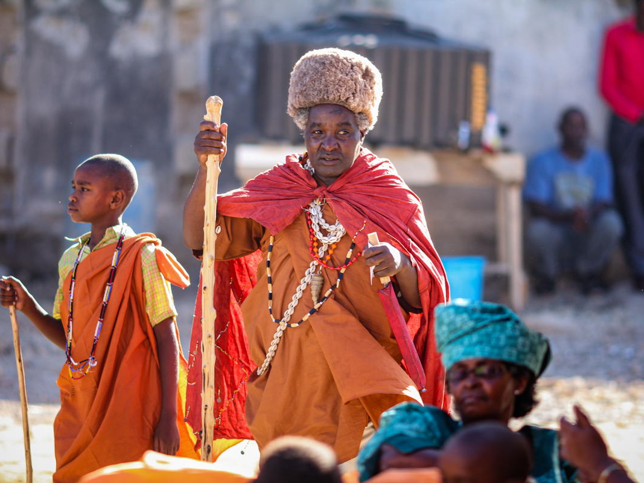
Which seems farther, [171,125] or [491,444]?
[171,125]

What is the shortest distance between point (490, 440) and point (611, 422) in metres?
7.41

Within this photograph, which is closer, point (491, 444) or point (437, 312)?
point (491, 444)

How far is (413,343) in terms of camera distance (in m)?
6.74

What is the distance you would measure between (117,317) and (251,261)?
3.12 ft

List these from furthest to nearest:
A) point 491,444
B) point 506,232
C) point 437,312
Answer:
point 506,232 → point 437,312 → point 491,444

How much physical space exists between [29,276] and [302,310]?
12392mm

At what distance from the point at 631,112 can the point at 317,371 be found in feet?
44.3

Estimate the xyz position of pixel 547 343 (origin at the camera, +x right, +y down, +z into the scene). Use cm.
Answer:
(73, 33, 505)

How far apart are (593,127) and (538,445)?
16.2m

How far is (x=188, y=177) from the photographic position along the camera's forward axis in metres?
19.6

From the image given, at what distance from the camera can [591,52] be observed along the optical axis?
67.0 feet

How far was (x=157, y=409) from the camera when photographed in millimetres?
7134

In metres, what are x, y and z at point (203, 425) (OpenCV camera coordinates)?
(-0.52, 0.81, 6.90)

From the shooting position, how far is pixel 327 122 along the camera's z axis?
6.85 meters

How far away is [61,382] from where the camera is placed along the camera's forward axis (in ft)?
23.6

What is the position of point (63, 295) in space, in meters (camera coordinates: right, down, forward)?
(-1.22, 0.25, 7.36)

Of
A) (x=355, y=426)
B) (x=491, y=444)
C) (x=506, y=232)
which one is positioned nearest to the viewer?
(x=491, y=444)

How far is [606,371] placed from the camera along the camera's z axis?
46.1 ft

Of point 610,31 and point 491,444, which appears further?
point 610,31

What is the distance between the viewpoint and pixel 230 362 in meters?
7.74

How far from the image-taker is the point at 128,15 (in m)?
18.7

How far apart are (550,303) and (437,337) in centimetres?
1374
